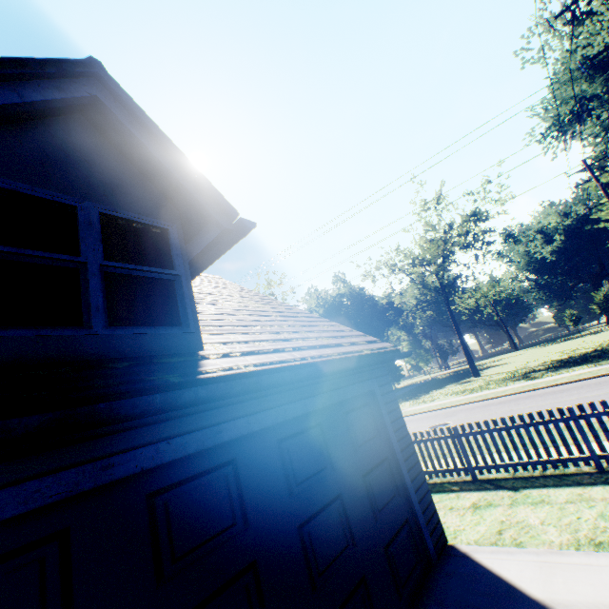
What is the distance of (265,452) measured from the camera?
11.2 feet

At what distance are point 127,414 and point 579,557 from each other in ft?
19.8

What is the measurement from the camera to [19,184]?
9.23 feet

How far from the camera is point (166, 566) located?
2.36 metres

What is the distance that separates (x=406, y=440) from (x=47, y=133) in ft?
22.5

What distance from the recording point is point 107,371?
255cm

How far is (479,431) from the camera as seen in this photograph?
25.2 feet

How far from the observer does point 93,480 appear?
87.0 inches

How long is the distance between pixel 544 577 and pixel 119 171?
7.49 metres

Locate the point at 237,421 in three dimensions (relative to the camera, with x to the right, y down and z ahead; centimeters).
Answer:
(-72, 125, 327)

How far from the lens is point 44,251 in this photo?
2869mm

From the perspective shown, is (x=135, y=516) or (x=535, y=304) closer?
(x=135, y=516)

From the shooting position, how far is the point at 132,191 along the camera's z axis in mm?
3705

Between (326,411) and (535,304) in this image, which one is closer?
(326,411)

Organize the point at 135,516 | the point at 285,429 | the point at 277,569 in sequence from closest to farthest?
1. the point at 135,516
2. the point at 277,569
3. the point at 285,429

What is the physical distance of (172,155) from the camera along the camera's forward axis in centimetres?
365

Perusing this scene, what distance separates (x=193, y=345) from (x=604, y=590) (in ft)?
18.3

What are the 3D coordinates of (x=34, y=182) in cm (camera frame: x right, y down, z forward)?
(-259, -117, 292)

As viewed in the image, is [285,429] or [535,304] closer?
[285,429]

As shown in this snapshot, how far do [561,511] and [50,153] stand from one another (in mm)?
9032

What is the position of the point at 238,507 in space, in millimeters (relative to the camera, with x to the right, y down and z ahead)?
(-641, 1970, 2953)

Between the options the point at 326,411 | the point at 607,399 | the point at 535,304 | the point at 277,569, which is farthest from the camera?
the point at 535,304

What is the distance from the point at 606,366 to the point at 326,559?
21136mm
